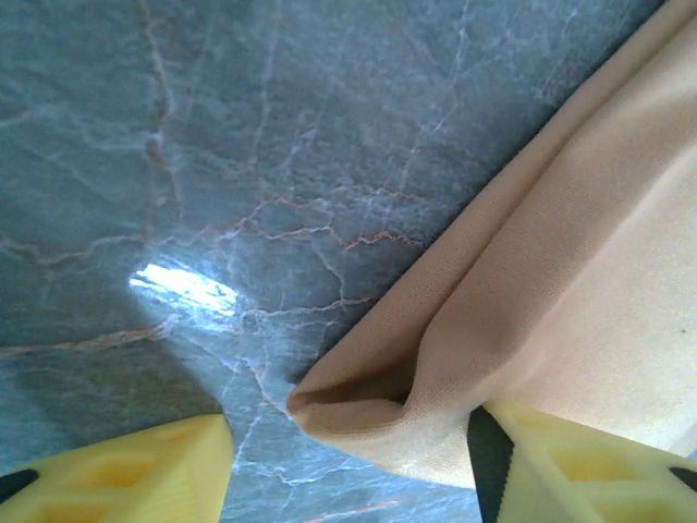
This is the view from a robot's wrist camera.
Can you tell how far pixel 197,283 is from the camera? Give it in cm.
7

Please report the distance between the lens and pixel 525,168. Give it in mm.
77

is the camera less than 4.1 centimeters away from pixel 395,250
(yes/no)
No

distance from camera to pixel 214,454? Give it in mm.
83

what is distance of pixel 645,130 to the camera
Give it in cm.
7

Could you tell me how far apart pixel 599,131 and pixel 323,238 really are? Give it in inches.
2

